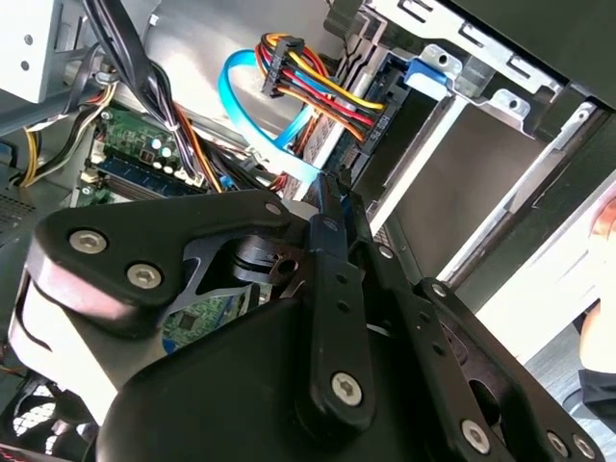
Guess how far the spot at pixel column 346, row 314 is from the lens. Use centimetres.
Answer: 8.2 centimetres.
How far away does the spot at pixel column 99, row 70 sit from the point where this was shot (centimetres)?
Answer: 25.5 centimetres.
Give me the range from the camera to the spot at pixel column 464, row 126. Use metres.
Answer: 0.270 metres.
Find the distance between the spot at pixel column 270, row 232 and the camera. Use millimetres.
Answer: 109 millimetres.
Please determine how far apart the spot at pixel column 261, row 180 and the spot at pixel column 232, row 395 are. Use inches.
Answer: 9.4 inches.
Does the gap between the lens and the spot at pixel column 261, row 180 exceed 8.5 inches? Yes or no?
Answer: Yes.
